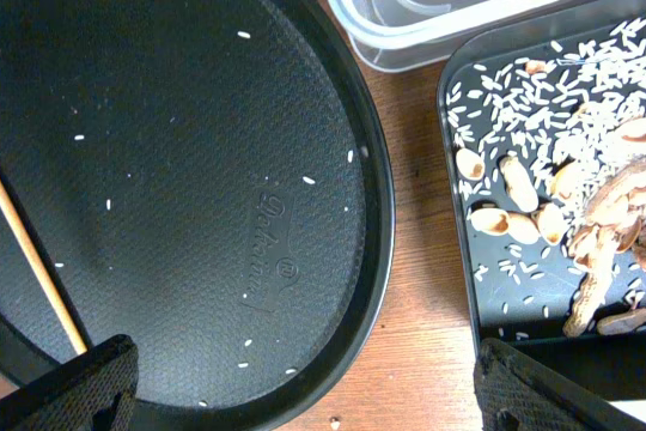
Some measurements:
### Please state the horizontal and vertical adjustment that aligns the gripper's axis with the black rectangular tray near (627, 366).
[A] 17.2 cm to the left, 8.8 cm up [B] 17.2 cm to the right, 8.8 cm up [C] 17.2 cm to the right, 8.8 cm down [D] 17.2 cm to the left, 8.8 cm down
[C] 17.2 cm to the right, 8.8 cm down

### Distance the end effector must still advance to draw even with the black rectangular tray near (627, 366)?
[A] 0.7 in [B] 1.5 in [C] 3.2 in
[C] 3.2 in

